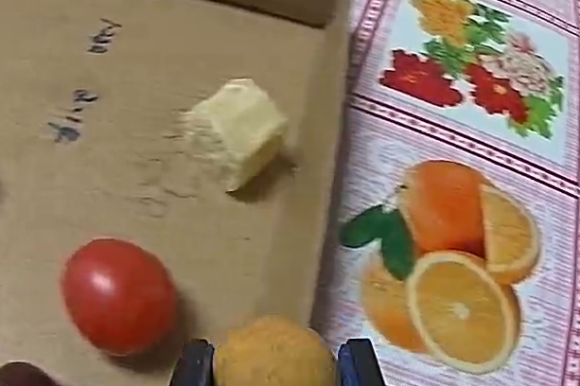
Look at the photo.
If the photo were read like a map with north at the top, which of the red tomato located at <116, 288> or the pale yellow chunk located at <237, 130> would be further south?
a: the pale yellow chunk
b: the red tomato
b
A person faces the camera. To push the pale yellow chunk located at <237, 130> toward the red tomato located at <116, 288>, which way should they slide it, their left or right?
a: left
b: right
b
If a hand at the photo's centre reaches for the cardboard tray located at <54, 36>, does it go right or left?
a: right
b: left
b
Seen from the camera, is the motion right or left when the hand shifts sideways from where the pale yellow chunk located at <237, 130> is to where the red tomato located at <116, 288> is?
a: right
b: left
b
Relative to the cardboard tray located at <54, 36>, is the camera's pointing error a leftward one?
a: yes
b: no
b
